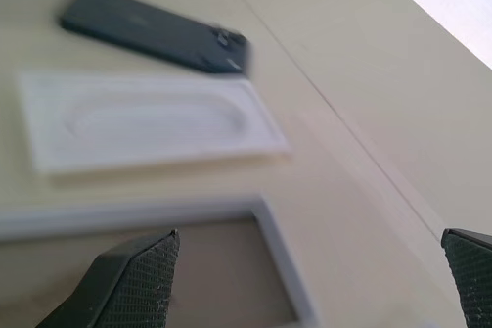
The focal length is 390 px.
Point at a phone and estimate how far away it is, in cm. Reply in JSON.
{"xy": [175, 44], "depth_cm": 34.7}
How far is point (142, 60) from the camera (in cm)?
33.0
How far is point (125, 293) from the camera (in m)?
0.070
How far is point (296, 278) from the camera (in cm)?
22.7
